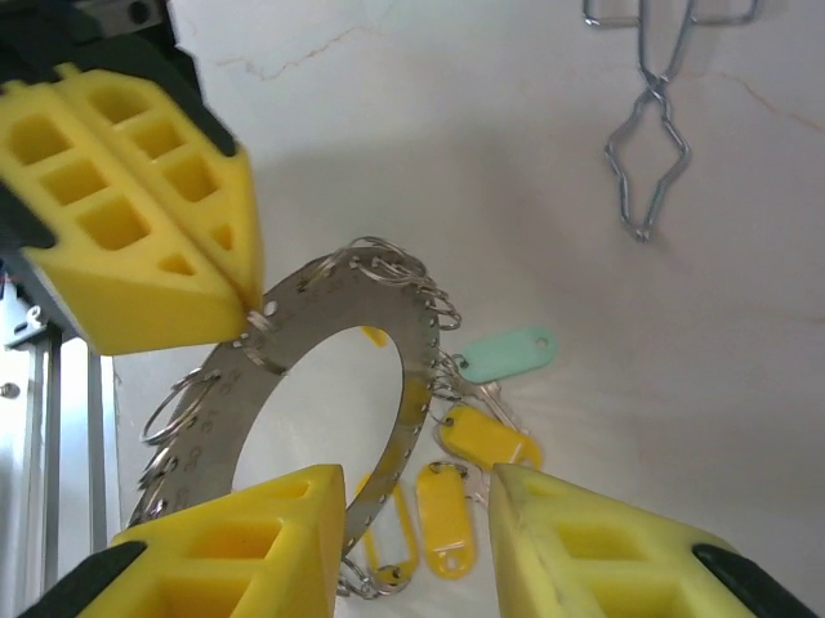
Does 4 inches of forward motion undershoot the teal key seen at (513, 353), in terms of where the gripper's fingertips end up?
yes

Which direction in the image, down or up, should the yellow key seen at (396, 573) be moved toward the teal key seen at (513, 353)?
up

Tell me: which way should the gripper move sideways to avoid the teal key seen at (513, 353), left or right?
left

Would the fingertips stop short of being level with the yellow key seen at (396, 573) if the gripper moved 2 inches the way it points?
yes

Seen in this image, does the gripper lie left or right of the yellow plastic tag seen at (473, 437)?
left

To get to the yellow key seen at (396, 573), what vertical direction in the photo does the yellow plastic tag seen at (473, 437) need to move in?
down

